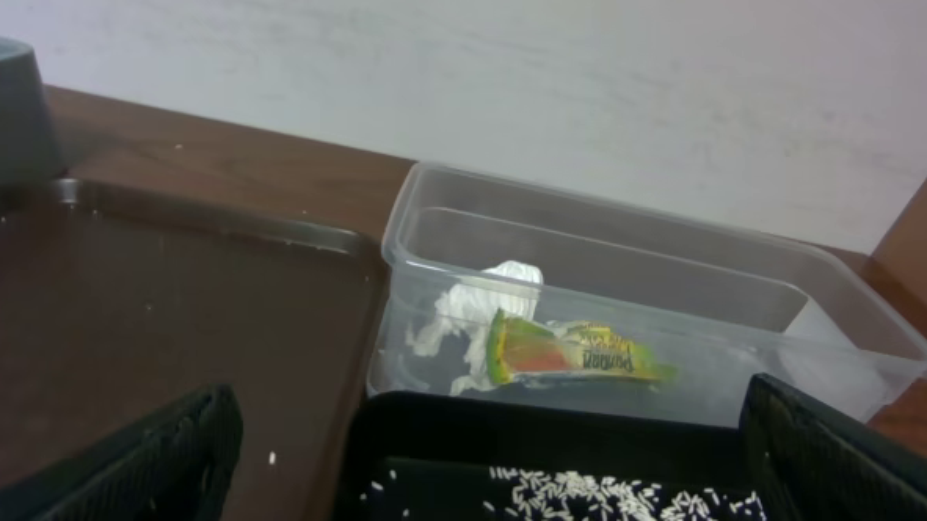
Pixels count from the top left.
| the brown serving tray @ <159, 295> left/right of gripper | left |
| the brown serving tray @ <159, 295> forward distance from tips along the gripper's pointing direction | 212 mm |
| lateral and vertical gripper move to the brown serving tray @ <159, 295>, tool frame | left by 212 mm and down by 102 mm |
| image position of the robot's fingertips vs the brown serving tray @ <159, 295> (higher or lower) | lower |
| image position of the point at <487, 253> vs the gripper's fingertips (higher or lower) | higher |
